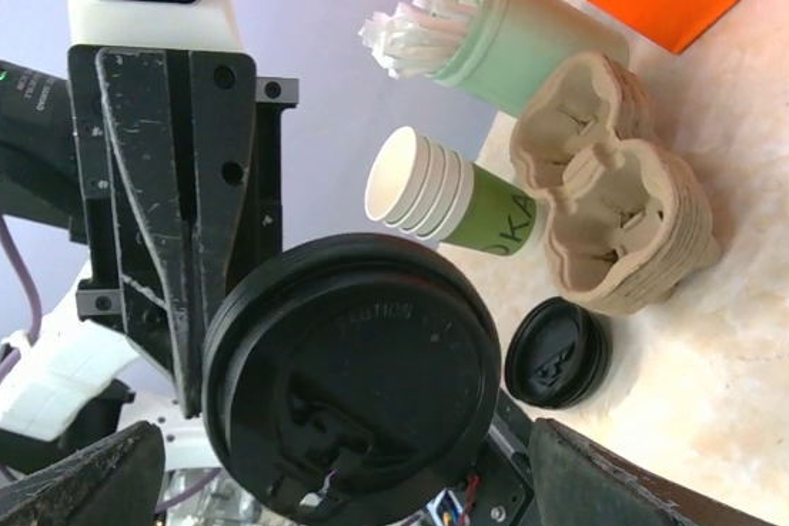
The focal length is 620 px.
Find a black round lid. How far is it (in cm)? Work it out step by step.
Position in the image: (351, 357)
Edge pixels: (206, 382), (497, 382)
Apparent size = 497 − 206 = 291 px
Actual size ≈ 7.4 cm
Distance from the camera = focal length × actual size ÷ apparent size = 620 × 7.4 ÷ 291 = 15.8 cm
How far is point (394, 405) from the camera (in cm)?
15.7
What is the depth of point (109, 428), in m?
0.53
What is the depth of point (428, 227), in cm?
56.2
